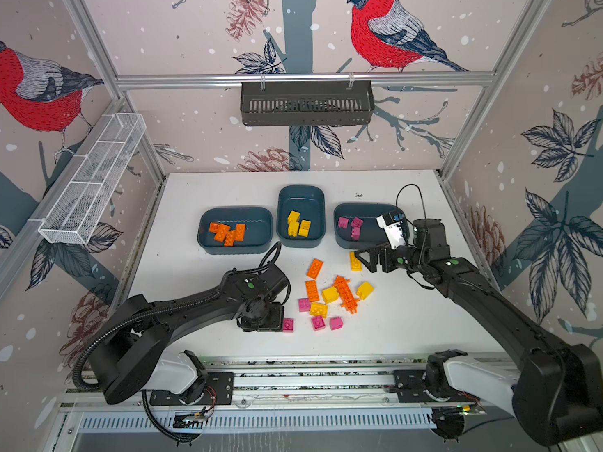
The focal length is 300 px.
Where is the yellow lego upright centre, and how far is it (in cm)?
(305, 225), 105.4 cm
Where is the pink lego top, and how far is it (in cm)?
(357, 222), 106.5 cm
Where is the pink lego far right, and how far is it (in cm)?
(336, 323), 84.0 cm
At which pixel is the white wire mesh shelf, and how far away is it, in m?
(92, 174), 0.812 m
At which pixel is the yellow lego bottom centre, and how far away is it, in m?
(317, 309), 0.872 m
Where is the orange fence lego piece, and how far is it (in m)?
(349, 301), 0.881 m
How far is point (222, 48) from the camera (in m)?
0.917
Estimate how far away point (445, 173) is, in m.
1.266
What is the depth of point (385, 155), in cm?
124.7
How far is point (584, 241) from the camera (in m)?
0.671
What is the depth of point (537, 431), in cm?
41.4
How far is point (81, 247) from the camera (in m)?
0.827
